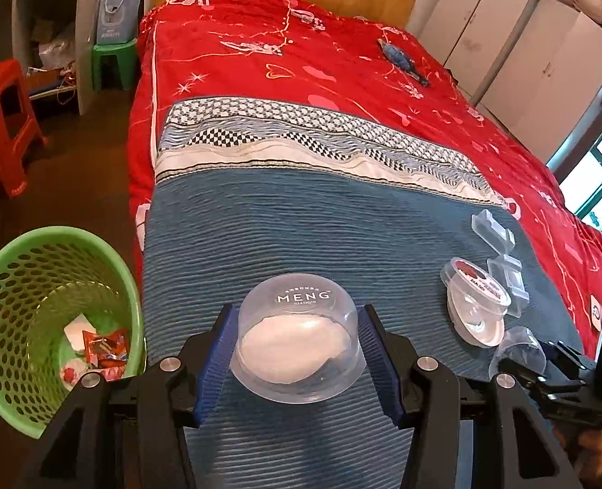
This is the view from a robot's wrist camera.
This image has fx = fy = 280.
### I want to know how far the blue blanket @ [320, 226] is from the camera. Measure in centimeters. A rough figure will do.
27 centimeters

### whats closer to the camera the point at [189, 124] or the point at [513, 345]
the point at [513, 345]

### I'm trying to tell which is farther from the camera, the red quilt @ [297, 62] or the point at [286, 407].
the red quilt @ [297, 62]

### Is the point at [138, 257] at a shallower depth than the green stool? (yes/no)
yes

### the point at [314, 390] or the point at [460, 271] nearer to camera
the point at [314, 390]

